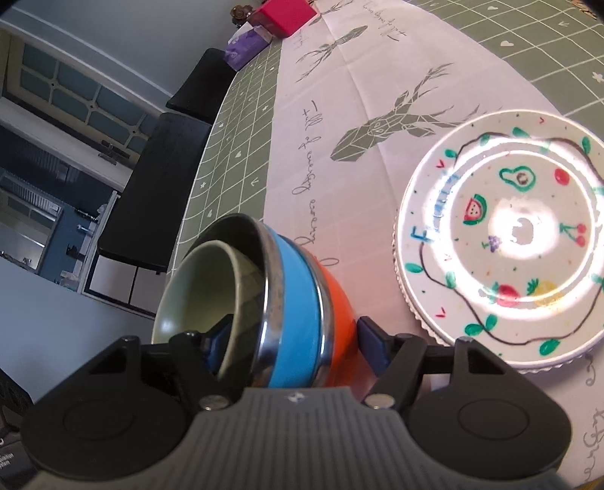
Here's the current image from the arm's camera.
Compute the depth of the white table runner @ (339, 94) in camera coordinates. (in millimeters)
roughly 280 millimeters

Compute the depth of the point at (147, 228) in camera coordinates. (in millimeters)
roughly 453 millimeters

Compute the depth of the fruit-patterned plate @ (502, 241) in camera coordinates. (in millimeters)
roughly 117 millimeters

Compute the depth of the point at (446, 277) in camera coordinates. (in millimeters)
roughly 129 millimeters

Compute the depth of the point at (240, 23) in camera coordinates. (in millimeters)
roughly 724 millimeters

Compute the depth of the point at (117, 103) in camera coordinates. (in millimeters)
roughly 1213 millimeters

